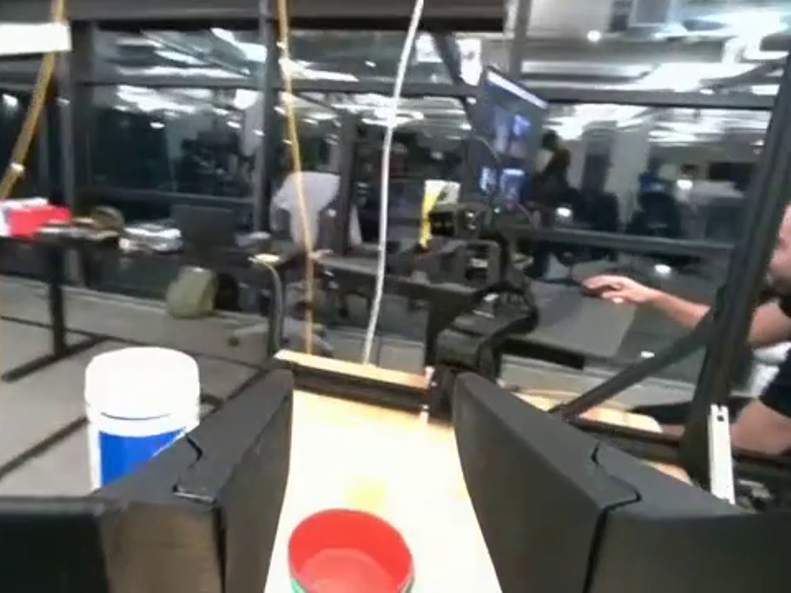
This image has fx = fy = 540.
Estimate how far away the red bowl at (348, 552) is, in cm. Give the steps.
True size ~ 12.1 cm
Edge pixels: (289, 550), (409, 550)
Apparent size = 409 - 289 = 120 px
Depth = focal length * true size / apparent size = 540 * 12.1 / 120 = 54.5 cm
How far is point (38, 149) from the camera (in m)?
4.034
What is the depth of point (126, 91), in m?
3.820
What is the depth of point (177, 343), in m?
3.439
